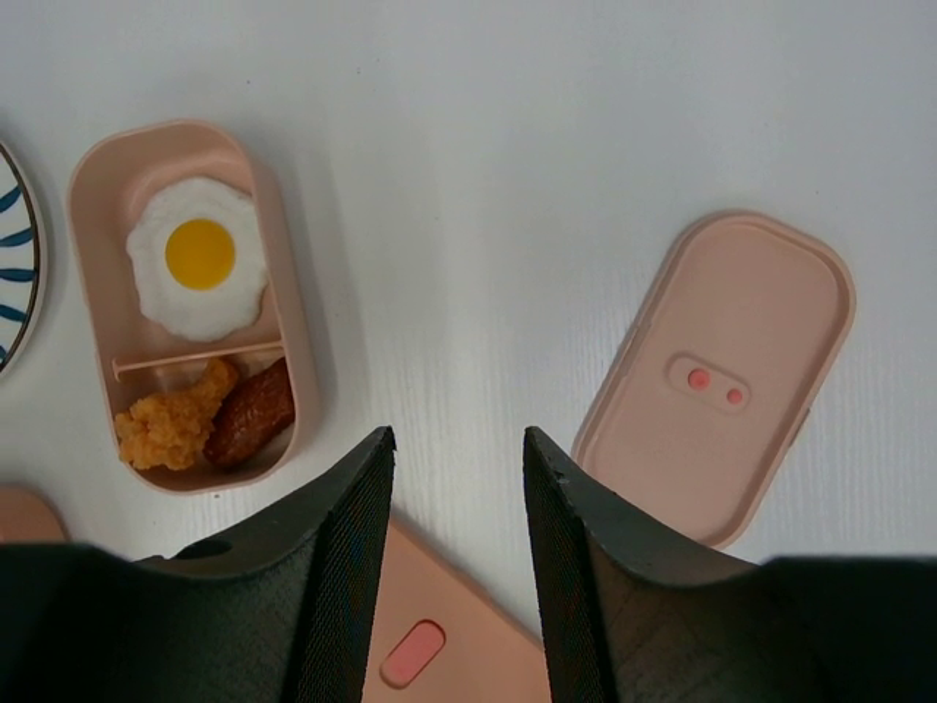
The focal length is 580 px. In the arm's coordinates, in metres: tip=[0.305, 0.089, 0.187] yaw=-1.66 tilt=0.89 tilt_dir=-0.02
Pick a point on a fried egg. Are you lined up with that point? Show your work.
Fried egg: pixel (198, 257)
Where the gripper would land if lowered vertically: (483, 396)
Error right in the picture ≈ -0.158 m
Error up in the picture ≈ 0.076 m
Picture right, in the arm's axes = (cos(yaw), sin(yaw)) = (cos(-1.66), sin(-1.66)) = (-0.089, -0.996)
Picture up, in the arm's axes = (-sin(yaw), cos(yaw)) = (0.996, -0.089)
Move = error right × picture right + error up × picture up = -0.158 × (-0.089, -0.996) + 0.076 × (0.996, -0.089) = (0.090, 0.151) m
New position = tip + move = (0.305, 0.089) + (0.090, 0.151) = (0.395, 0.240) m
Length of the move = √(0.090² + 0.151²) = 0.176 m
Lined up (within 0.02 m)? 0.176 ≥ 0.02, so no
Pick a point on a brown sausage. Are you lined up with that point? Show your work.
Brown sausage: pixel (252, 412)
Where the gripper would land if lowered vertically: (483, 396)
Error right in the picture ≈ -0.124 m
Error up in the picture ≈ -0.009 m
Picture right, in the arm's axes = (cos(yaw), sin(yaw)) = (cos(-1.66), sin(-1.66)) = (-0.089, -0.996)
Picture up, in the arm's axes = (-sin(yaw), cos(yaw)) = (0.996, -0.089)
Move = error right × picture right + error up × picture up = -0.124 × (-0.089, -0.996) + (-0.009) × (0.996, -0.089) = (0.002, 0.124) m
New position = tip + move = (0.305, 0.089) + (0.002, 0.124) = (0.307, 0.213) m
Length of the move = √(0.002² + 0.124²) = 0.124 m
Lined up (within 0.02 m)? 0.124 ≥ 0.02, so no
